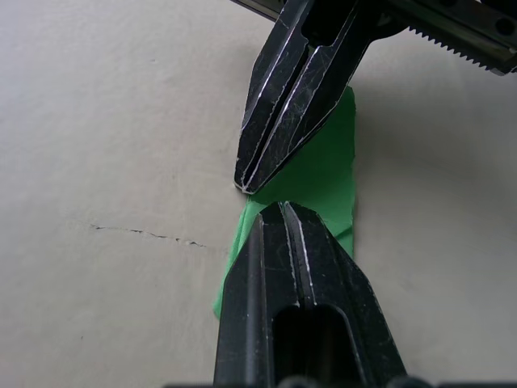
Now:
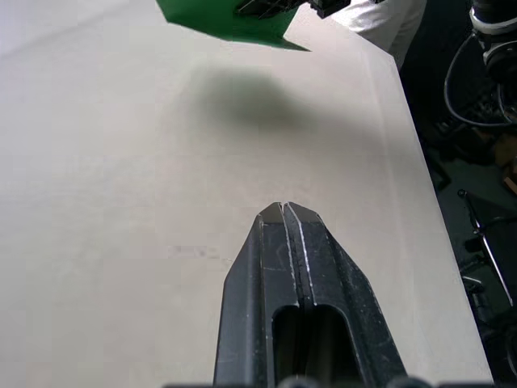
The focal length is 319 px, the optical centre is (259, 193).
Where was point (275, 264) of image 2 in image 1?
on the gripper
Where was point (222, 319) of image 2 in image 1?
on the gripper
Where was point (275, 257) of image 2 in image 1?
on the gripper
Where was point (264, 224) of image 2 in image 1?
on the gripper
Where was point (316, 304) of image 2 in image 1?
on the gripper
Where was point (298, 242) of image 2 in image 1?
on the gripper
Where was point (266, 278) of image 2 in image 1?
on the gripper
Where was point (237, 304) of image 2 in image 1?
on the gripper
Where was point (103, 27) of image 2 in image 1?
out of view
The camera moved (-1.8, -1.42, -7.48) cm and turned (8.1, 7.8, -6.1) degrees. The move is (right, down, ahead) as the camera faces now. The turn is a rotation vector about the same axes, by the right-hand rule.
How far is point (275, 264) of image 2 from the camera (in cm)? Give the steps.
In image 1: it moves with the camera, so can't triangulate
Depth ≈ 6.5 cm
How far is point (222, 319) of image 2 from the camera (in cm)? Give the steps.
In image 1: it moves with the camera, so can't triangulate
Depth ≈ 6.0 cm
